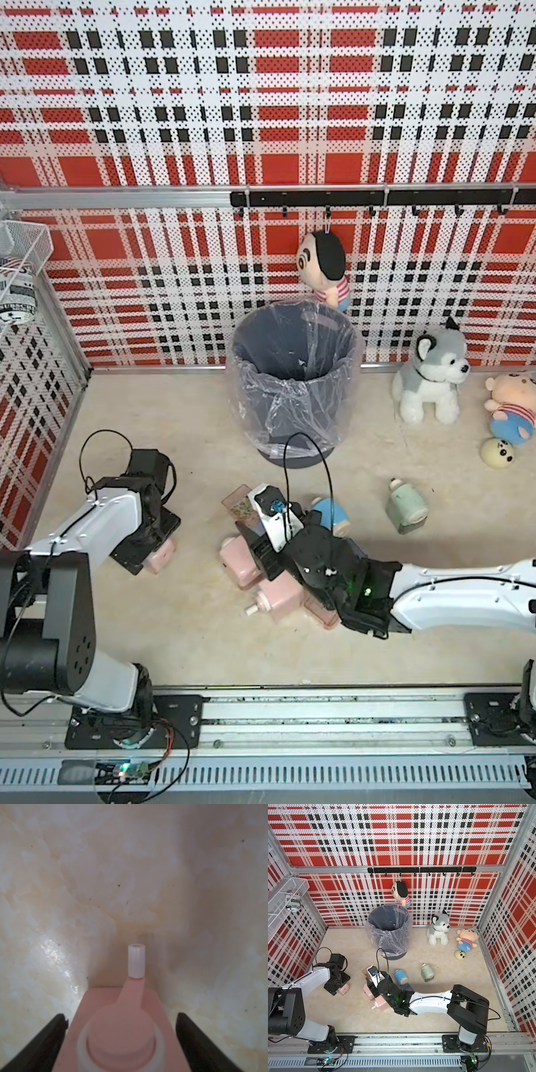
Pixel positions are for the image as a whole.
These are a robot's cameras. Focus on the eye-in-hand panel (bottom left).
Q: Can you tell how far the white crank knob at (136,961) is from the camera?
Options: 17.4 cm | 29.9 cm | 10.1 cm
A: 10.1 cm
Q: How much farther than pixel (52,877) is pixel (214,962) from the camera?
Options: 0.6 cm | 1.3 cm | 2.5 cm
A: 2.5 cm
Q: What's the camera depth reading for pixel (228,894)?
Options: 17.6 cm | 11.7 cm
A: 11.7 cm
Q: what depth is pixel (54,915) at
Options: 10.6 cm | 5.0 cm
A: 10.6 cm
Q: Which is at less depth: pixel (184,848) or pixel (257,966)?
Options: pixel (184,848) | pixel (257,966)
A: pixel (184,848)
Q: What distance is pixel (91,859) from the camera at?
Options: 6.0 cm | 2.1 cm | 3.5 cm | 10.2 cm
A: 10.2 cm
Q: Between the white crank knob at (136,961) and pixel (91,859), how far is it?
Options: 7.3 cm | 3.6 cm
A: 7.3 cm
